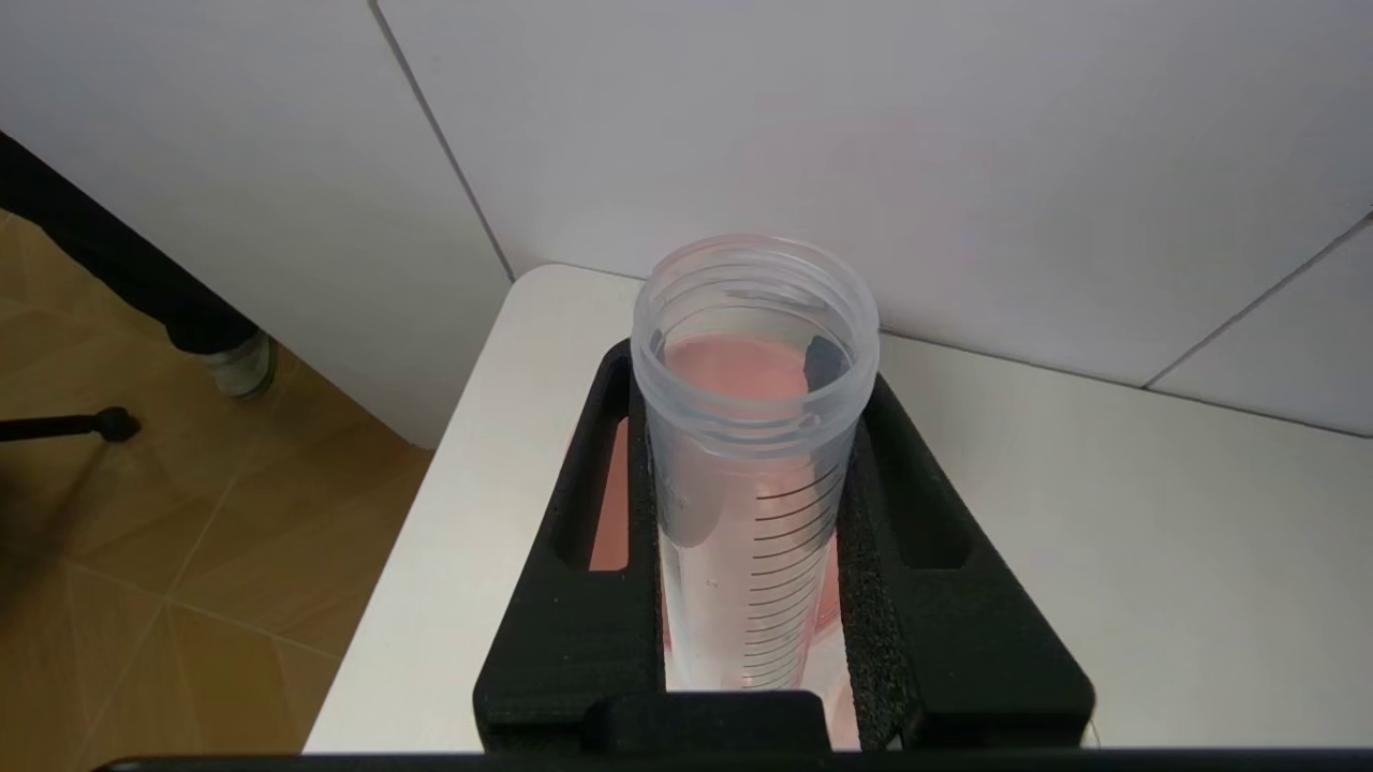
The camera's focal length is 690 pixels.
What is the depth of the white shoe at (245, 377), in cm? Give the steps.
Physical size ≈ 10.1 cm
Endpoints: (235, 348), (253, 397)
Apparent size = √((253 - 235)² + (397 - 348)²) = 52 px
Depth = focal length × physical size / apparent size = 690 × 10.1 / 52 = 134.0 cm
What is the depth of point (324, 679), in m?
1.069
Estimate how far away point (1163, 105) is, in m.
0.237
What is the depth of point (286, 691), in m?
1.066
